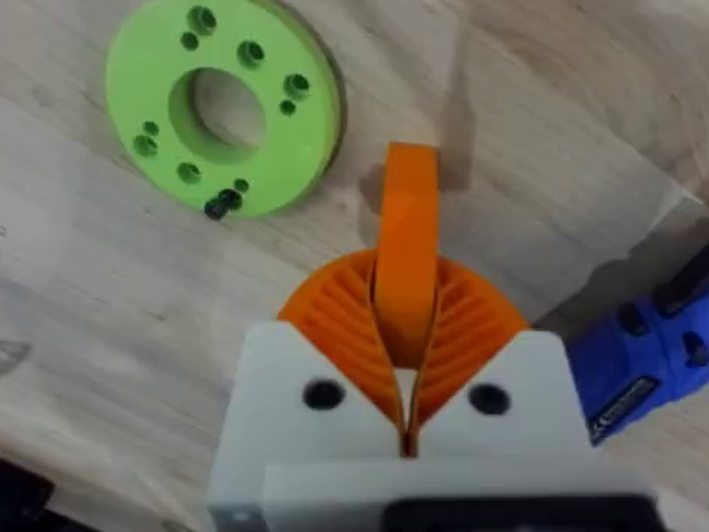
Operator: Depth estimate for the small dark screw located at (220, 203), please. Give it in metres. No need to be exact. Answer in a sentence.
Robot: The depth of the small dark screw located at (220, 203) is 0.22 metres.
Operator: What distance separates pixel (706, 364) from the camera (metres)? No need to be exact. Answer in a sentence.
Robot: Relative to the camera, pixel (706, 364) sits at a depth of 0.21 metres.
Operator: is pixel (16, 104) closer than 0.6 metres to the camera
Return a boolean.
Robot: True
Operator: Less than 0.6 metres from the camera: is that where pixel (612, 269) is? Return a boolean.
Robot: True
